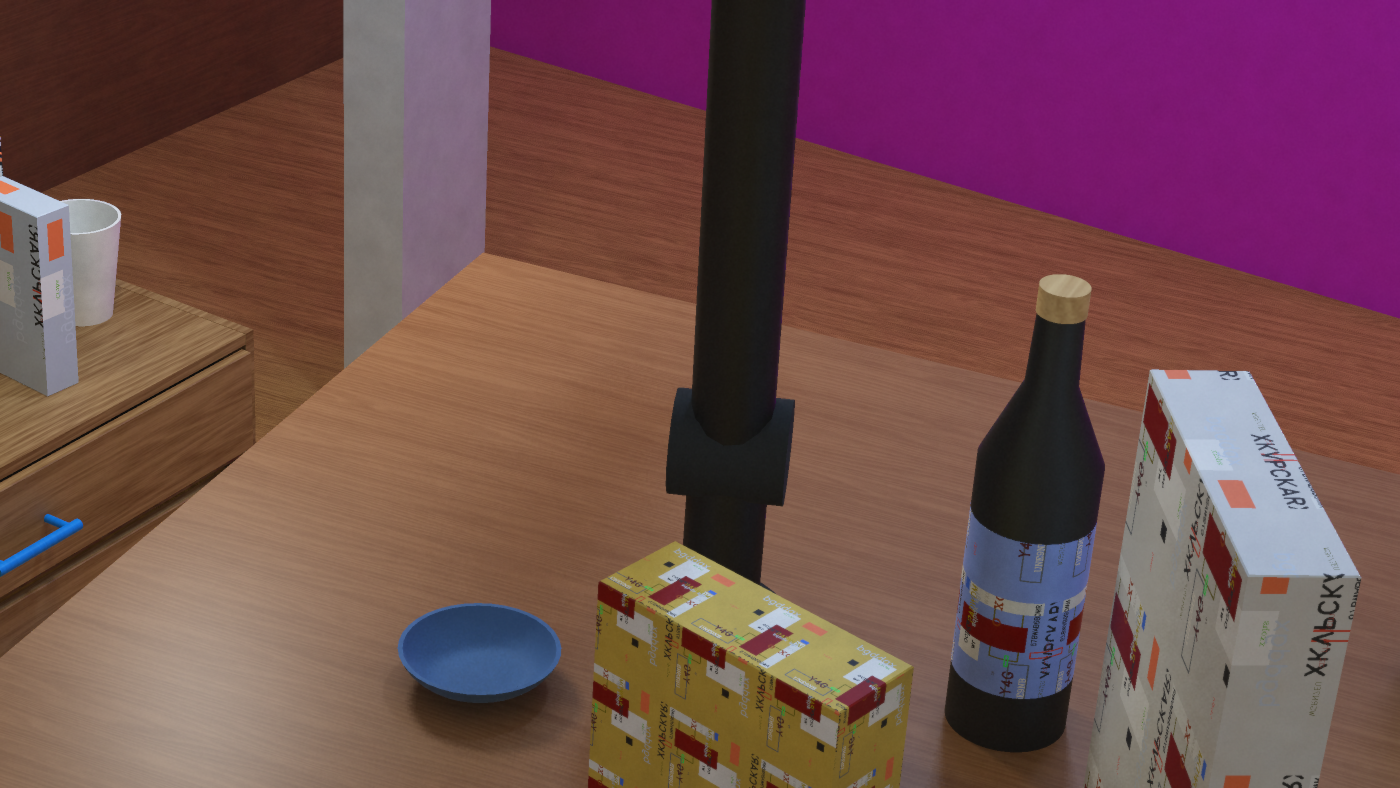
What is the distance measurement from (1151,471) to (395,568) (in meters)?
0.561

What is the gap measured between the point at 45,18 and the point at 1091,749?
10.164 feet

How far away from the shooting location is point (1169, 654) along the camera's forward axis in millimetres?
1430

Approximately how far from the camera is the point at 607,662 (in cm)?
143.2

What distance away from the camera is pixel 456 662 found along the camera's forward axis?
5.583ft

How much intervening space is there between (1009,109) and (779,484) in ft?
9.846

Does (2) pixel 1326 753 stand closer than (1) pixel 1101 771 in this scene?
No

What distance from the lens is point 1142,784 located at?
1.479 m

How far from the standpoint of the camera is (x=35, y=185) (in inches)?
173.21

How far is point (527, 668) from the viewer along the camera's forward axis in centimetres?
169.9

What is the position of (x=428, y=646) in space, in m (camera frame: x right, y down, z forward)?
(-0.171, 0.159, 1.706)

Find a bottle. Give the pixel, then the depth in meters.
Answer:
(1029, 543), 1.589 meters

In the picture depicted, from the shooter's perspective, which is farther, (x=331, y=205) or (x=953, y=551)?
(x=331, y=205)

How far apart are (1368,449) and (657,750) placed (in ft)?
8.832

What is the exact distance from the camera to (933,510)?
6.267 feet

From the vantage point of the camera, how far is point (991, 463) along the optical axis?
1.587 meters

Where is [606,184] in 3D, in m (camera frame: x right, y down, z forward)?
(-0.158, -0.355, 4.582)

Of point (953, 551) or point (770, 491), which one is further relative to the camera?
point (953, 551)
